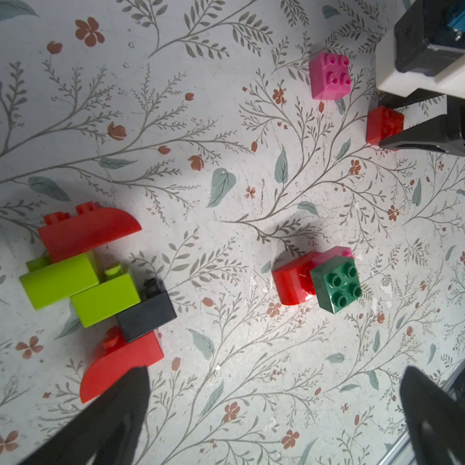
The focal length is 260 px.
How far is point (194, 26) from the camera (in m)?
0.200
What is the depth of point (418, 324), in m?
0.335
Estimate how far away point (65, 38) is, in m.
0.165
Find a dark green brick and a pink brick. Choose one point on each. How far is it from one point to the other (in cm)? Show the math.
Dark green brick: at (335, 278), depth ≈ 19.8 cm
Pink brick: at (327, 66), depth ≈ 23.6 cm
Gap in the image plane ≈ 17.4 cm
Depth gap = 23.6 - 19.8 = 3.8 cm
Total distance = √(gap in the image plane² + depth gap²) = √(17.4² + 3.8²) = 17.8 cm
